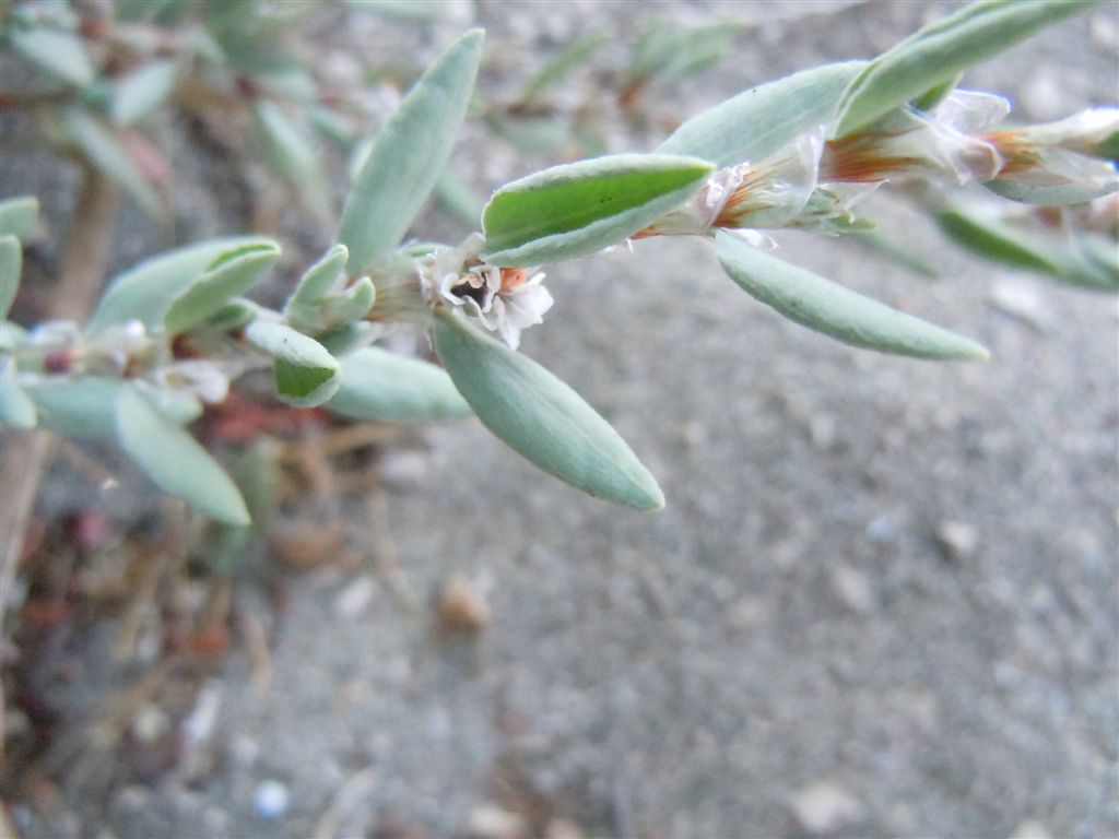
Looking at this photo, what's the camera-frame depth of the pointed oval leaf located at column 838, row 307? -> It's 8.7 centimetres away.
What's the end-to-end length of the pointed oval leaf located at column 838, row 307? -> It's 1.6 centimetres long.
